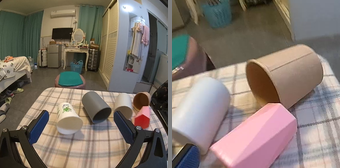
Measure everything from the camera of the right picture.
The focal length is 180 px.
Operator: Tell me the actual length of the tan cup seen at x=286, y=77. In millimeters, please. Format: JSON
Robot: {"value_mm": 118}
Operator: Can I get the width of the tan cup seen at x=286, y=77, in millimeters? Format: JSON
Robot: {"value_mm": 78}
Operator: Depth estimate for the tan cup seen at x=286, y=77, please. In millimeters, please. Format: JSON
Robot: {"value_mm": 221}
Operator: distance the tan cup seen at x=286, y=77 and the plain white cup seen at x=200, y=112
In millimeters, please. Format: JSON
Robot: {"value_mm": 121}
